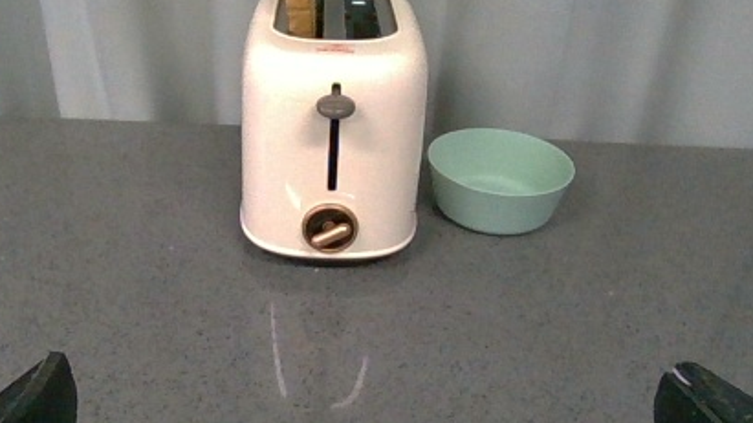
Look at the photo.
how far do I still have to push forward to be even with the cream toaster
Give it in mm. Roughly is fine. Close to 360 millimetres.
